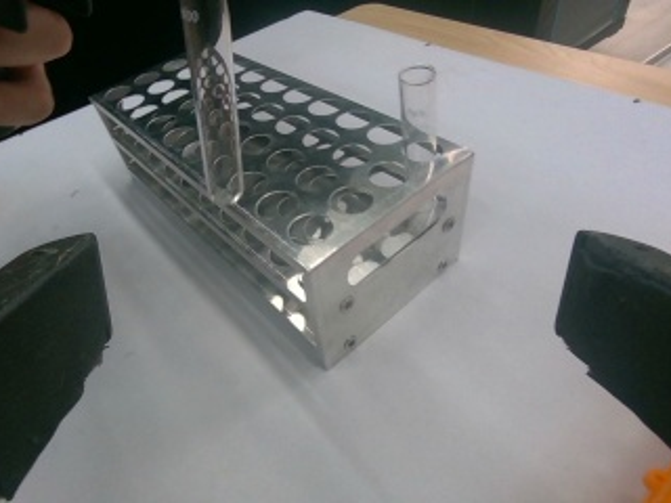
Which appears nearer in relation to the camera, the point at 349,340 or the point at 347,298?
the point at 347,298

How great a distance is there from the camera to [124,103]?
0.955 ft

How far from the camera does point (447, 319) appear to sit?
0.240m

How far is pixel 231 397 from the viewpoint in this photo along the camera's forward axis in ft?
0.717

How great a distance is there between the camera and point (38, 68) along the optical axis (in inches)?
7.18

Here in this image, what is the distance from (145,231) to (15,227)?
11.2cm

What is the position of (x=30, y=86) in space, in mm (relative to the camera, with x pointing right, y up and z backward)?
(-124, 67, -175)

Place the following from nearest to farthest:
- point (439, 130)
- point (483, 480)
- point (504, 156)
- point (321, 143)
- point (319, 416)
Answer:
point (483, 480) → point (319, 416) → point (321, 143) → point (504, 156) → point (439, 130)

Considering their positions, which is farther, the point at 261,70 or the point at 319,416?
the point at 261,70

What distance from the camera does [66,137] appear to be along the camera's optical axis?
414mm

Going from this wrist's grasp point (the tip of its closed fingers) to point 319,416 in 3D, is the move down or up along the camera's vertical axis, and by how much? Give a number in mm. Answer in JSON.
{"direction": "down", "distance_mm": 69}

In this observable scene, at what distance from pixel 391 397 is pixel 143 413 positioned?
12.0 centimetres

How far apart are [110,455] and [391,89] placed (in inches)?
13.96

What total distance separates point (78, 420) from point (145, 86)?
216mm

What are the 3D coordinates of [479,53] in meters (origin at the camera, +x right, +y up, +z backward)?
(0.148, 0.206, -0.485)

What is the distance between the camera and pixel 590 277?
7.7 centimetres

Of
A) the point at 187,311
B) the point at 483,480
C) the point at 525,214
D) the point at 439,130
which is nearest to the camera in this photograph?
the point at 483,480

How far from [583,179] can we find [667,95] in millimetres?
168

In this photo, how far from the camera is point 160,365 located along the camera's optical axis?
0.234m

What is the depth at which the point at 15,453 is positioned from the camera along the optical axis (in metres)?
0.059

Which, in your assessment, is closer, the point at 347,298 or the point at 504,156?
the point at 347,298

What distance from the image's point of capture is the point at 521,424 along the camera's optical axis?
200 millimetres

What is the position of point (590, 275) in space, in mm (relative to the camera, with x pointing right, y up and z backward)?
(41, -4, -77)

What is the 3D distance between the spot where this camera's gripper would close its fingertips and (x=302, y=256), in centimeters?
6.7

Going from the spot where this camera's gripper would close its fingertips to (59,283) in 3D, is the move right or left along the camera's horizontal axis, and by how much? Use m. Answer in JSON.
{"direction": "left", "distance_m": 0.044}

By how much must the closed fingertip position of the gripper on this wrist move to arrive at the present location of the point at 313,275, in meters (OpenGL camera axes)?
(-0.009, -0.003, -0.064)

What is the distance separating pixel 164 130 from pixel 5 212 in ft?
0.613
